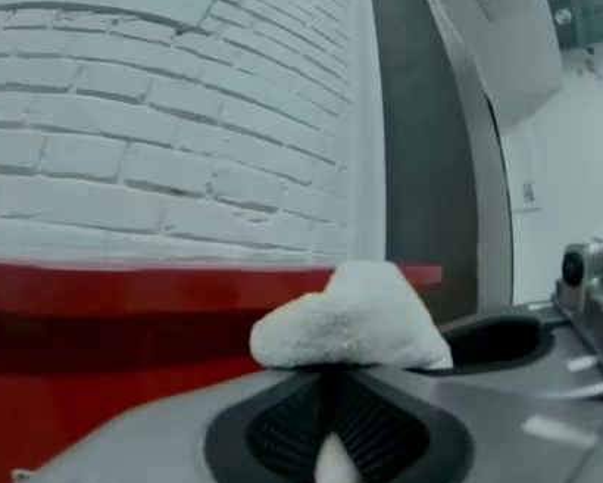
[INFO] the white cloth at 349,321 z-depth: 7.7 cm.
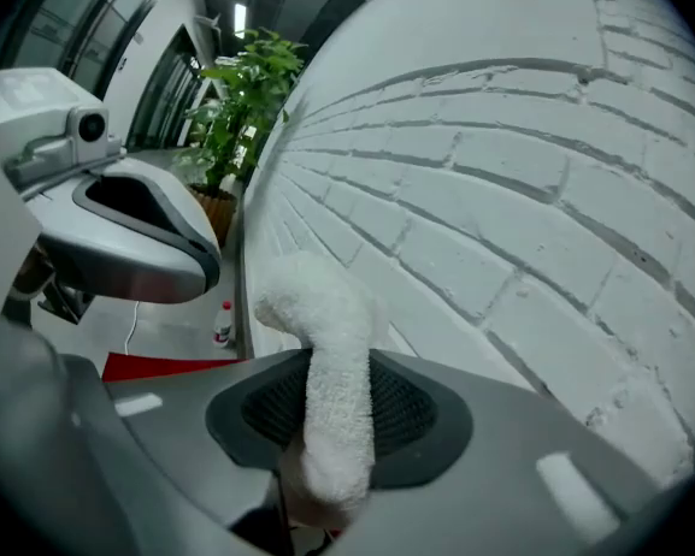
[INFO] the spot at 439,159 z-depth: 18.1 cm.
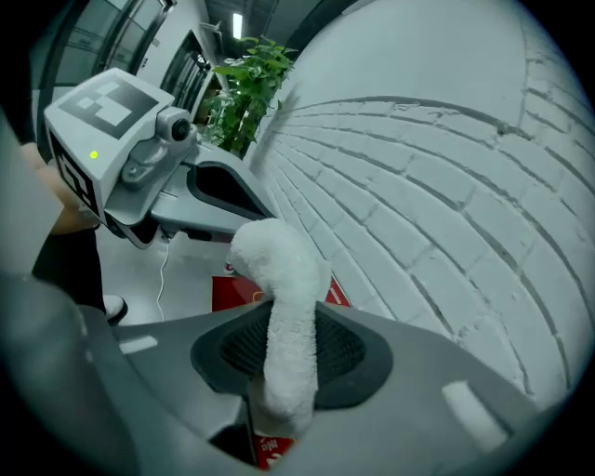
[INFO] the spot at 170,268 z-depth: 59.8 cm.
